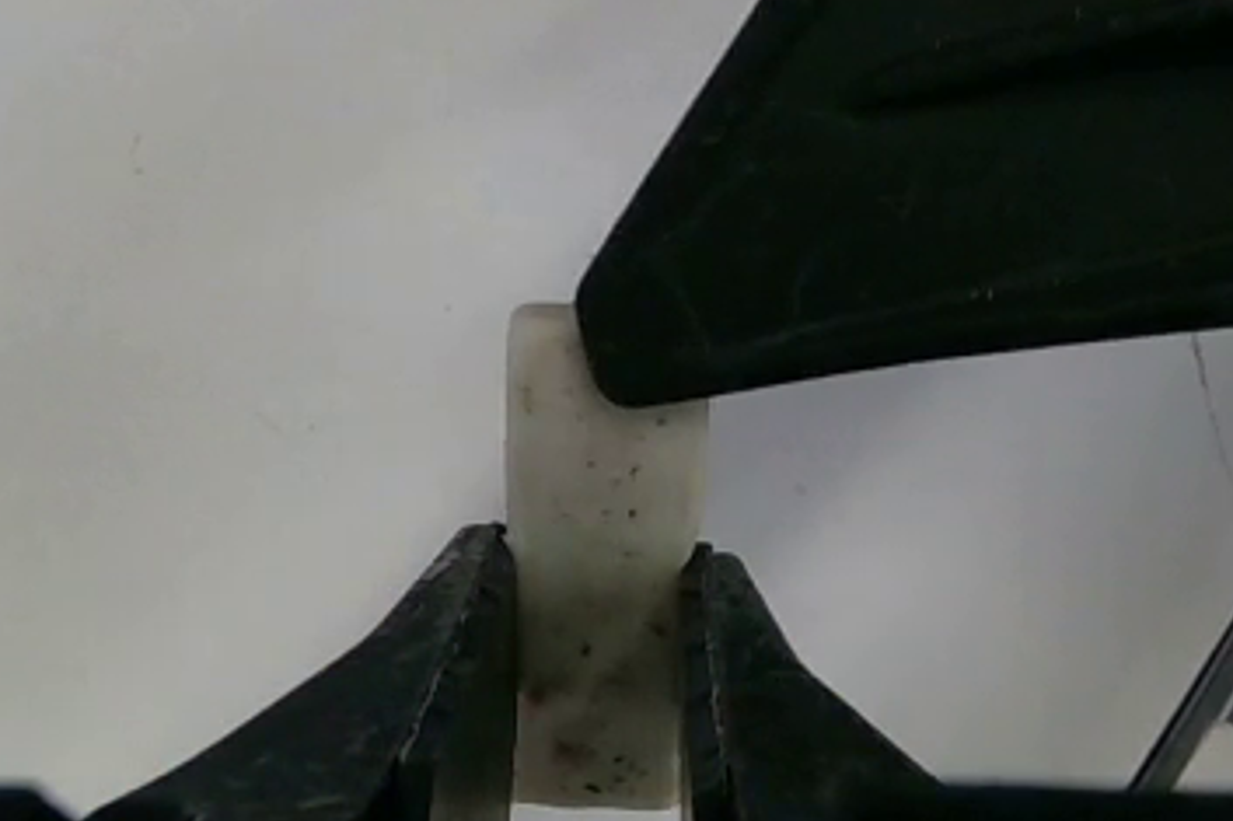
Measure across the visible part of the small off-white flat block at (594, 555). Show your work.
Physical span ≈ 1.8 cm
Opposite edges: (515, 555), (689, 555)
Span in the image = 689 - 515 = 174 px
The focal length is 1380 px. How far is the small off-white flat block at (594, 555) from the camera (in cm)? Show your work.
Distance from the camera = focal length * physical span / span in the image = 1380 * 1.8 / 174 = 14.3 cm
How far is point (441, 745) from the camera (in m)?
0.092
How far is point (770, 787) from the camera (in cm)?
8.0
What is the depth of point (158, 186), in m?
0.351
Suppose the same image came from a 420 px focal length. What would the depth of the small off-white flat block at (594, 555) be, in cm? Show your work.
Distance from the camera = focal length * physical span / span in the image = 420 * 1.8 / 174 = 4.3 cm
